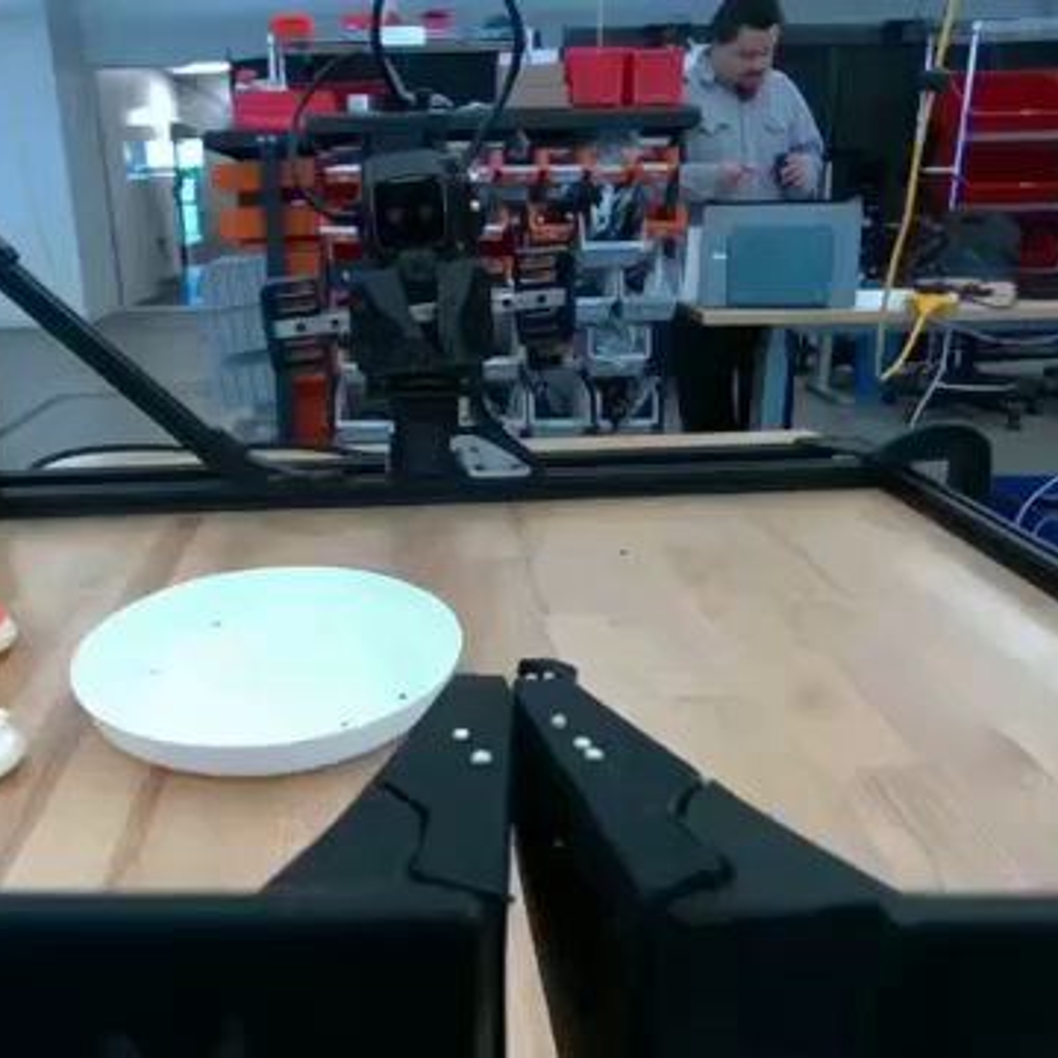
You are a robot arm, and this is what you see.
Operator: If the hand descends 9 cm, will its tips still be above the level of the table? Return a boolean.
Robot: true
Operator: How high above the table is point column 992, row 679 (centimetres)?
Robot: 0.0 cm
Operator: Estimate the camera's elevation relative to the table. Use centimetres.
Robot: 24.1 cm
